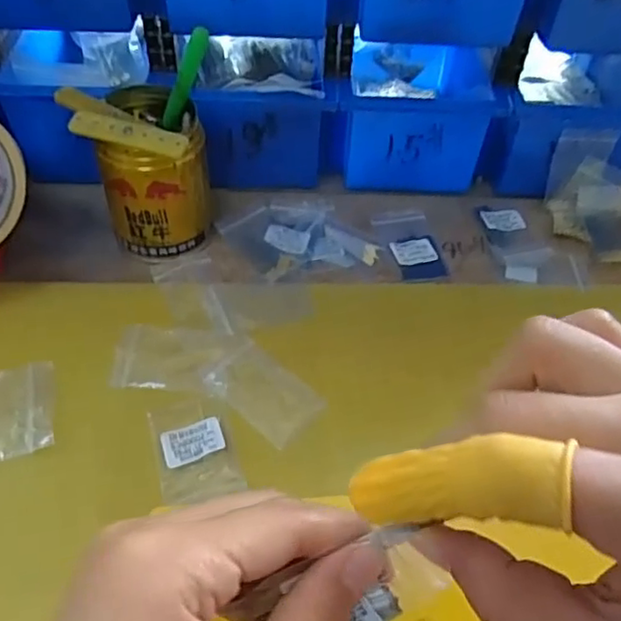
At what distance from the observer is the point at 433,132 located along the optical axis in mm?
425

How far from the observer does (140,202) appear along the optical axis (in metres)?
0.365

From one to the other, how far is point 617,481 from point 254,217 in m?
0.331

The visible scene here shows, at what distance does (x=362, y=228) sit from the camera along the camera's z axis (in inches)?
17.05

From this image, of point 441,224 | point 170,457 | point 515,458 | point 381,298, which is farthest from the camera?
point 441,224

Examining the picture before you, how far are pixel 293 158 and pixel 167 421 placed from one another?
214 millimetres

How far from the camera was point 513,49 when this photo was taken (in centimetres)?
40.9

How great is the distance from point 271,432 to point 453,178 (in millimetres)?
240

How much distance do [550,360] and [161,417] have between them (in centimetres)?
21.8

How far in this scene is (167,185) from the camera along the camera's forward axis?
360mm

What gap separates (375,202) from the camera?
17.85 inches

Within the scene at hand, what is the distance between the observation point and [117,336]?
1.156ft

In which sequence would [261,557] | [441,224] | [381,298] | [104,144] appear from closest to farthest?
[261,557] → [104,144] → [381,298] → [441,224]

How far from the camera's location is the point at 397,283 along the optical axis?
1.331ft

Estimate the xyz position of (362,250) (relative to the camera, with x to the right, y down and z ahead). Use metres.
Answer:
(0.035, -0.040, 0.420)

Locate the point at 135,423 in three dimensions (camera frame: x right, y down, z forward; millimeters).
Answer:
(-90, 58, 321)

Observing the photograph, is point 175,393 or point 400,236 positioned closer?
point 175,393

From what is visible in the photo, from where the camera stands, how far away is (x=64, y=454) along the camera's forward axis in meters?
0.306

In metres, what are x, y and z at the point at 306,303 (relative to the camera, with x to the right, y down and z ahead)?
(-0.002, -0.004, 0.382)

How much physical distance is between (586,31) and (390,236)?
0.562 ft

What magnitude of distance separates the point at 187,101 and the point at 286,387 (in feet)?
0.586

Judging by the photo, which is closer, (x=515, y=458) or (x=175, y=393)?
(x=515, y=458)
